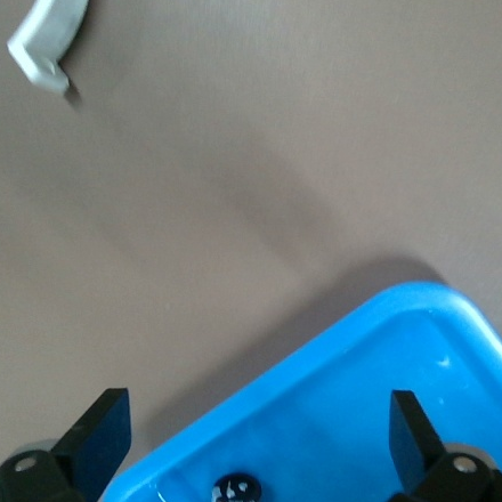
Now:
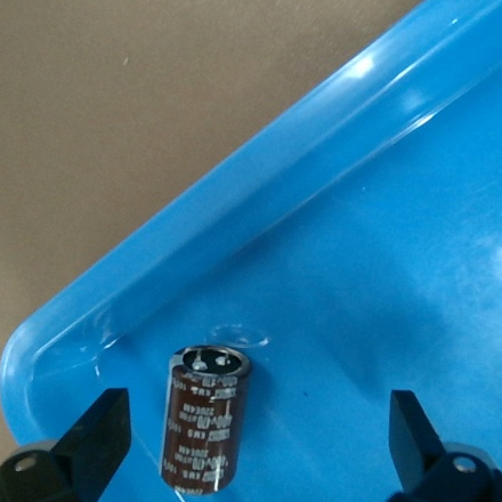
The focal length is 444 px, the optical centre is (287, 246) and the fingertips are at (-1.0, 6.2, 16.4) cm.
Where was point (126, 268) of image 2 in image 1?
[182, 446]
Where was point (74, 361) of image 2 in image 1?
[147, 493]
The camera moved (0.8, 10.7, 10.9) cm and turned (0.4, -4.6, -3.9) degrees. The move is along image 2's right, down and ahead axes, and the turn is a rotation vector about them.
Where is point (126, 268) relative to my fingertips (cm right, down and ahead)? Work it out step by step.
Same point in image 1: (182, 446)
Lens distortion: small
Without the rotation = (182, 446) rotated by (-0.4, 4.6, 3.9) degrees = (206, 440)
Parallax in y = 440 - 268 = 172 px
Pixels from centre = 440 - 246 = 194 px
Depth = (focal length * move down - pixels from centre * move ahead) / parallax = (444 * 10.7 - 194 * 10.9) / 172 = (4750.8 - 2114.6) / 172 = 2636.2 / 172 = 15.3 cm
Right of the camera = (x - centre x) * depth / focal length = (126 - 287) * 15.3 / 444 = -5.5 cm
Down from the camera = (y - centre y) * depth / focal length = (268 - 246) * 15.3 / 444 = 0.8 cm
From the fingertips = (right, down, depth) - fingertips = (-5.5, 0.8, 15.3) - (-1.0, 6.2, 16.4) = (-4.5, -5.4, -1.1) cm
Between the fingers? no
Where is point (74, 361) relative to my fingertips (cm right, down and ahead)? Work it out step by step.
Same point in image 1: (147, 493)
Lens distortion: small
Without the rotation = (147, 493) rotated by (-0.4, 4.6, 3.9) degrees = (169, 483)
Parallax in y = 483 - 361 = 122 px
Pixels from centre = 483 - 246 = 237 px
Depth = (focal length * move down - pixels from centre * move ahead) / parallax = (444 * 10.7 - 237 * 10.9) / 122 = (4750.8 - 2583.3) / 122 = 2167.5 / 122 = 17.8 cm
Right of the camera = (x - centre x) * depth / focal length = (74 - 287) * 17.8 / 444 = -8.5 cm
Down from the camera = (y - centre y) * depth / focal length = (361 - 246) * 17.8 / 444 = 4.6 cm
From the fingertips = (right, down, depth) - fingertips = (-8.5, 4.6, 17.8) - (-1.0, 6.2, 16.4) = (-7.5, -1.6, 1.4) cm
Between the fingers? no
